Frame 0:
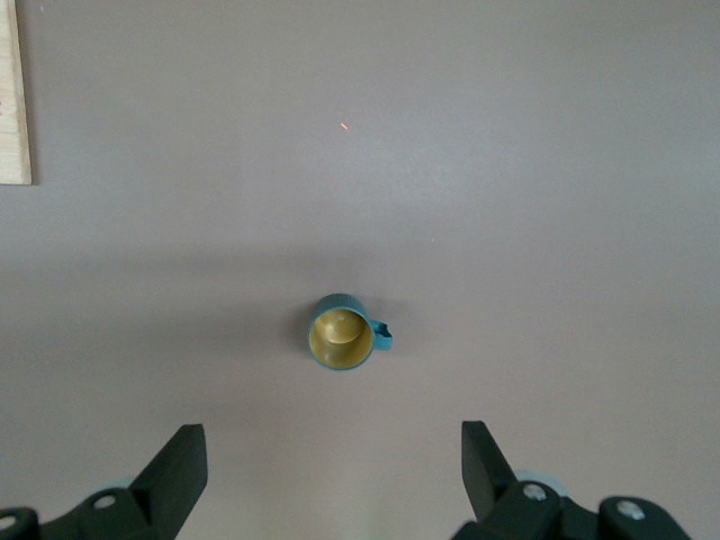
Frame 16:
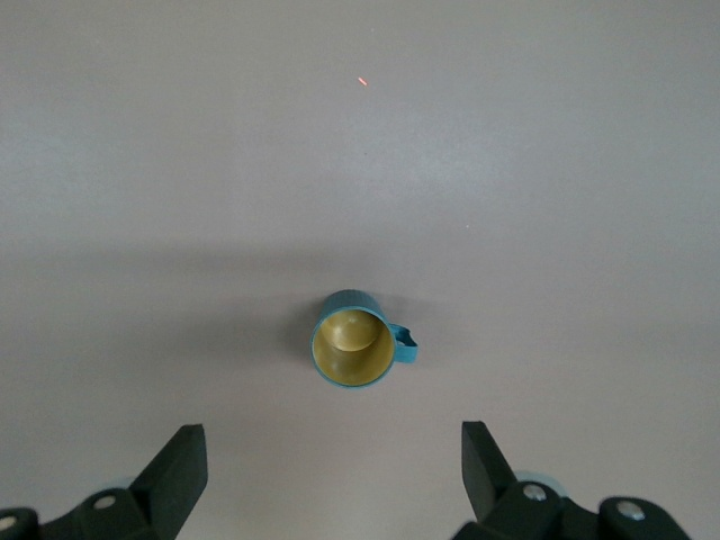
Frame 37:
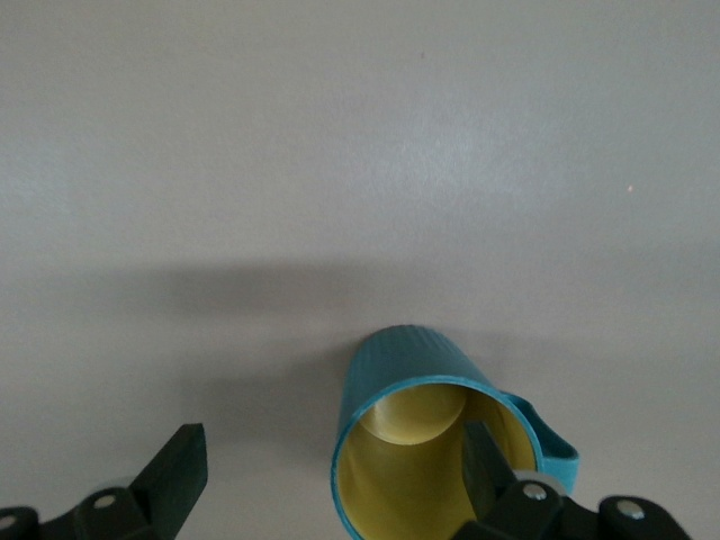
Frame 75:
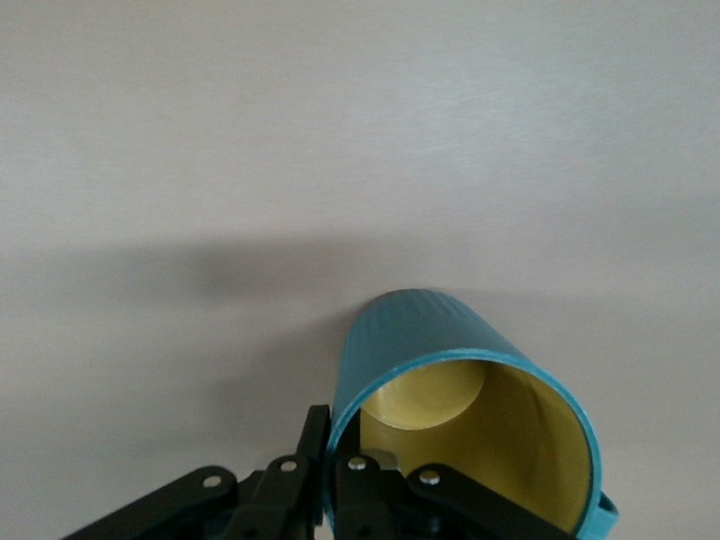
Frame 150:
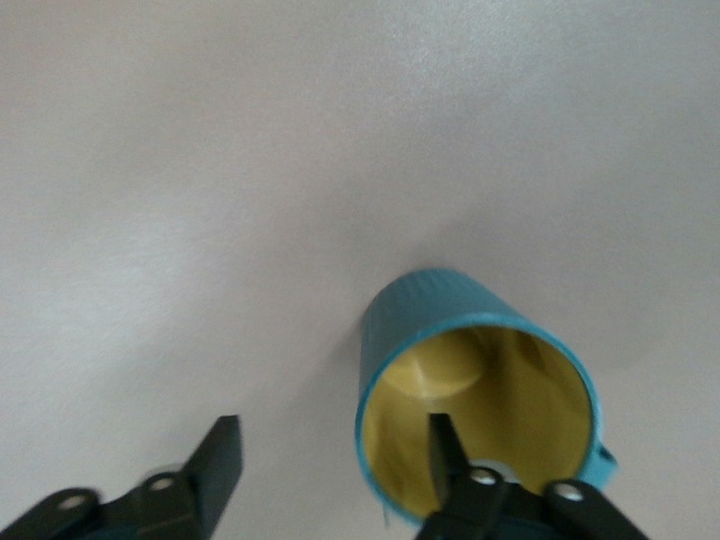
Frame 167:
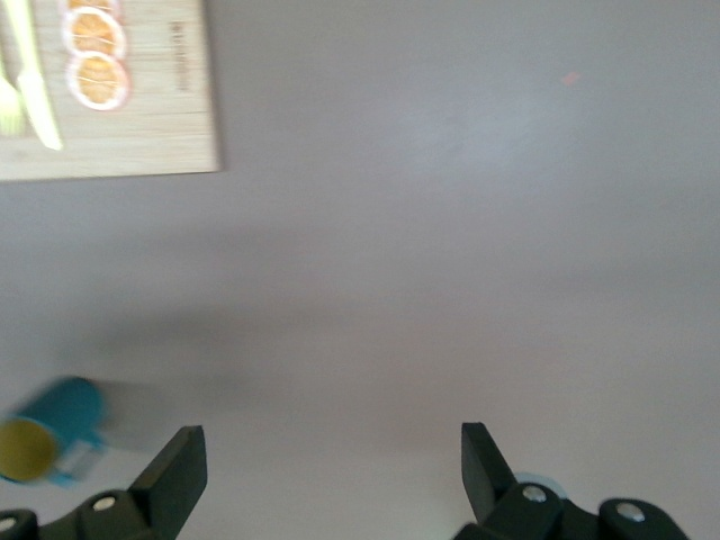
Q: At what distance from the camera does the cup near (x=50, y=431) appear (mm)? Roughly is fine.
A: roughly 454 millimeters
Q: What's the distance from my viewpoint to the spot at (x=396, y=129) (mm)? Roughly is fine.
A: roughly 501 millimeters
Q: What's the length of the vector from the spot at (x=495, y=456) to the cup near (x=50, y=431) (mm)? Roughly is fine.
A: roughly 508 millimeters
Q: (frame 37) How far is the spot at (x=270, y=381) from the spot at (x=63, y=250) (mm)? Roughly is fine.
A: roughly 140 millimeters
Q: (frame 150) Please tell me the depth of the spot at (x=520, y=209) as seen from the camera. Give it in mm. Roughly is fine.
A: roughly 223 millimeters
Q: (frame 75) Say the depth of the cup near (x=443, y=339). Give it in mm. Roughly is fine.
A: roughly 135 millimeters
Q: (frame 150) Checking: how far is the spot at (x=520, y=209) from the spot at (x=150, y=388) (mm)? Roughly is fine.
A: roughly 226 millimeters
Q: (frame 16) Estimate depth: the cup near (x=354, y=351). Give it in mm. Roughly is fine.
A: roughly 501 millimeters
